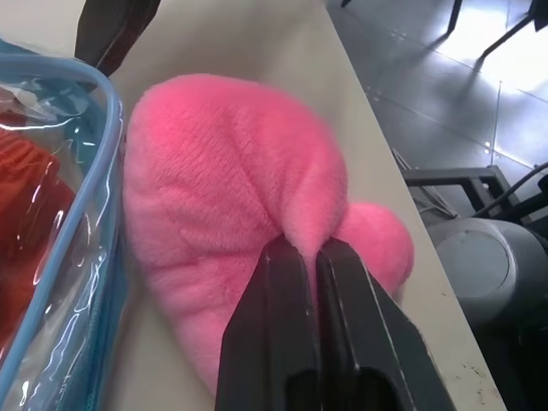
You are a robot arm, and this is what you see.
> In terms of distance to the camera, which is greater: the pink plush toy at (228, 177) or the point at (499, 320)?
As for the pink plush toy at (228, 177) and the point at (499, 320), the farther away is the point at (499, 320).
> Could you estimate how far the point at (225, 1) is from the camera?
In camera coordinates, the point at (225, 1) has a depth of 224mm.
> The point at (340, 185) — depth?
The point at (340, 185) has a depth from the camera of 97mm.
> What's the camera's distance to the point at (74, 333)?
In camera coordinates, the point at (74, 333) has a depth of 94mm.
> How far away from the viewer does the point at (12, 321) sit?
The point at (12, 321) sits 94mm from the camera.
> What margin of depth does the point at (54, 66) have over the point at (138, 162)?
The additional distance from the camera to the point at (54, 66), beyond the point at (138, 162), is 30mm.
